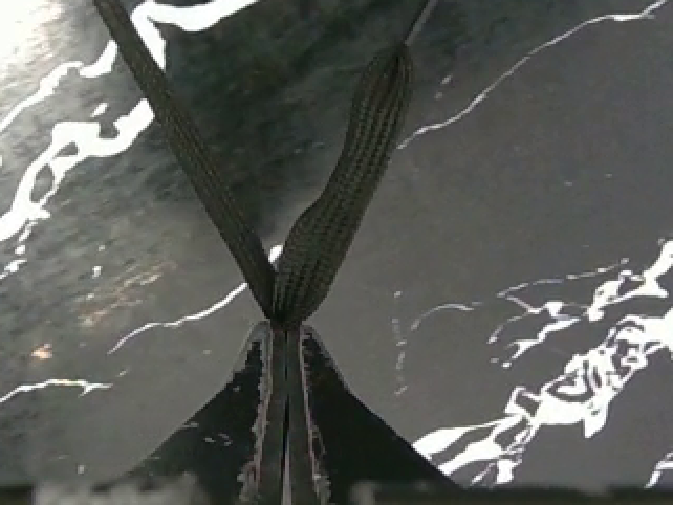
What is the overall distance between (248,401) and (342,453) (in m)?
0.020

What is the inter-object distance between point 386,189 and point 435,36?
3.3 centimetres

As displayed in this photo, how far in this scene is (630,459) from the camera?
0.223 meters

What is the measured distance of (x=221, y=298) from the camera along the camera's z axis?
0.178 meters

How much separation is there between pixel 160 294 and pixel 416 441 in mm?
76

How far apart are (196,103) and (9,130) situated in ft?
0.118

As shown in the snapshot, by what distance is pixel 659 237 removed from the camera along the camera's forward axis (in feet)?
0.629

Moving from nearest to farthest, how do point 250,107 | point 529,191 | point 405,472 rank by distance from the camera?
point 405,472 < point 250,107 < point 529,191

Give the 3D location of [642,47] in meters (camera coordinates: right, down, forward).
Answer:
(0.062, -0.042, 0.169)

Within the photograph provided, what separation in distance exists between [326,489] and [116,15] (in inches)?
4.05

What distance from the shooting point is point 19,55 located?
0.482 feet

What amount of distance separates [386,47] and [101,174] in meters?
0.061

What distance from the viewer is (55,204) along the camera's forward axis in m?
0.161

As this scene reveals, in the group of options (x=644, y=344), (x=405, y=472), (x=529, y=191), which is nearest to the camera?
(x=405, y=472)

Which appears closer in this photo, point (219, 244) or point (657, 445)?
point (219, 244)

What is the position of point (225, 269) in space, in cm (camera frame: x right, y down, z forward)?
(-2.4, 0.4, 17.5)

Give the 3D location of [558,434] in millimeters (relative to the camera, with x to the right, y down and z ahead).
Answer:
(57, 47, 214)

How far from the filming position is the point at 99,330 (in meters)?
0.176

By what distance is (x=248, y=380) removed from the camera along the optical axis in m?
0.111

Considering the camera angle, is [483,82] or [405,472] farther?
[483,82]

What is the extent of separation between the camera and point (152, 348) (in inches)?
7.10

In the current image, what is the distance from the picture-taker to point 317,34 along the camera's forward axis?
0.510 feet

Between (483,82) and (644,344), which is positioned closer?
(483,82)
